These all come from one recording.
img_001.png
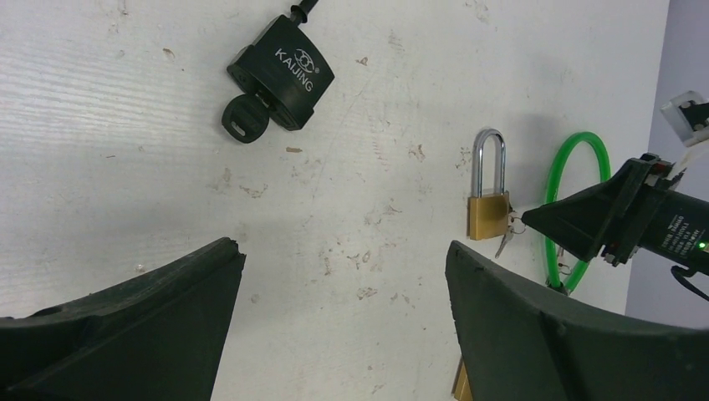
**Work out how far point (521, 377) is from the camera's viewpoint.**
Its depth is about 7.9 centimeters.

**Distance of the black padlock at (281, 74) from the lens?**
About 22.0 centimeters from the camera.

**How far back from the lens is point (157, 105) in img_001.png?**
That's 20.9 centimeters.

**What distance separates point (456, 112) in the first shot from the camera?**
It's about 35.3 centimeters away.

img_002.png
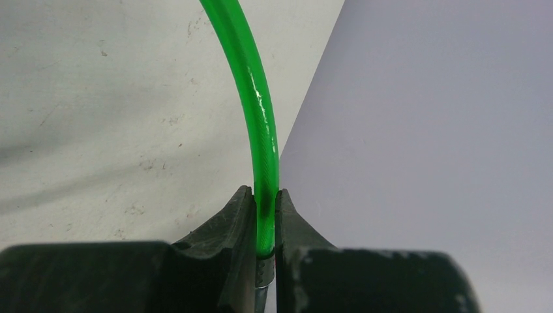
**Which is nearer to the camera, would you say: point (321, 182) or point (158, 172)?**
Point (158, 172) sits closer.

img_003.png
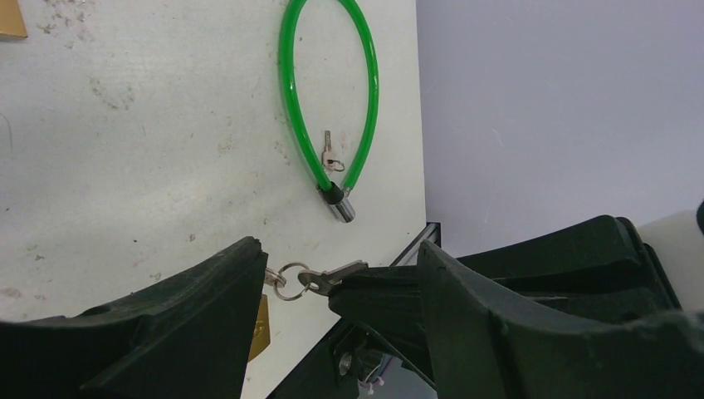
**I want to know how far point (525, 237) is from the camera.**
I'd estimate 67.4 centimeters.

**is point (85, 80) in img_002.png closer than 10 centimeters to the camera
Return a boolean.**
false

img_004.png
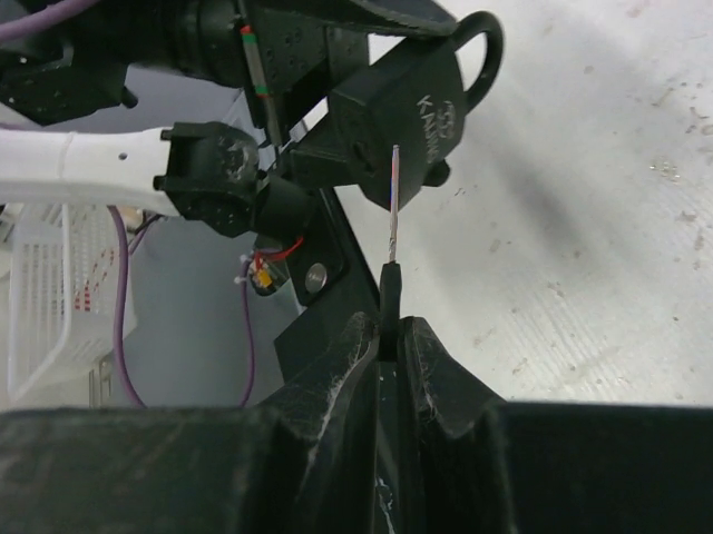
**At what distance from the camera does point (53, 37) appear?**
I'd estimate 26.4 centimeters.

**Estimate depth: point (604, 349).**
28.4 centimeters or so.

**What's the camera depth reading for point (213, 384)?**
About 58.0 centimeters from the camera.

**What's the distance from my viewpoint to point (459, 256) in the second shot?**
That's 55.1 centimeters.

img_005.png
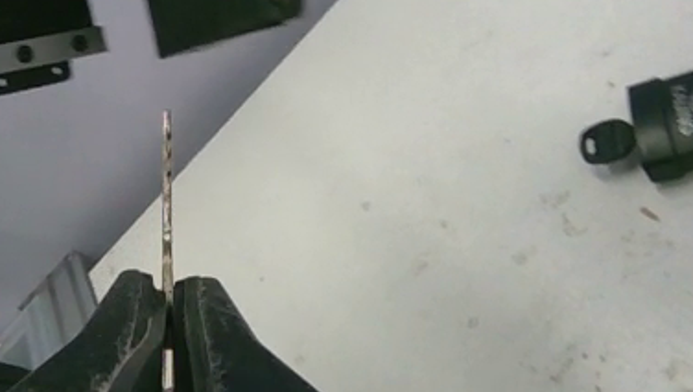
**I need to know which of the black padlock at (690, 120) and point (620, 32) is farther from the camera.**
Point (620, 32) is the farther one.

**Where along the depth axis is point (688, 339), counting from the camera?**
Around 41.6 centimeters.

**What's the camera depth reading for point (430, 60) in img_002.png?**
I'd estimate 51.2 centimeters.

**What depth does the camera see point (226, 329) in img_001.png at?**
It's 13.4 centimeters away.

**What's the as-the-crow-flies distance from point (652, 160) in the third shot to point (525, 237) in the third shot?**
approx 22.7 centimeters

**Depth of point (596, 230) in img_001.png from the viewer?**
Depth: 33.6 centimeters.

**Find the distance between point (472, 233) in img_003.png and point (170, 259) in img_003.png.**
About 59.9 centimeters.

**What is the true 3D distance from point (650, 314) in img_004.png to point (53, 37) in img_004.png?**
36.3 centimeters or so.

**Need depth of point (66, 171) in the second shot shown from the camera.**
21.3 centimeters from the camera.

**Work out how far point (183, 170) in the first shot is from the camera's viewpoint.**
Point (183, 170) in the first shot sits about 22.2 centimeters away.

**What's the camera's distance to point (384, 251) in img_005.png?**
The camera is 56.0 centimeters from point (384, 251) in img_005.png.

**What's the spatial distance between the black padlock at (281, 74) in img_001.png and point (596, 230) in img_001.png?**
My estimate is 31.4 centimeters.

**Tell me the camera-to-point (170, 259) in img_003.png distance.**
The depth is 26.3 centimeters.

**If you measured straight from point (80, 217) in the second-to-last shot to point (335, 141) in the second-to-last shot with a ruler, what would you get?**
Looks like 67.0 centimeters.

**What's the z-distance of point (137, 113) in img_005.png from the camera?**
It's roughly 76.6 centimeters from the lens.

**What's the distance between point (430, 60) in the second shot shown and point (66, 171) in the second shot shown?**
Roughly 56.9 centimeters in a straight line.

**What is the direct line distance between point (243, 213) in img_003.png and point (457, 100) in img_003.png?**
Close to 48.7 centimeters.

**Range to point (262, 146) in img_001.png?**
Around 24.8 centimeters.

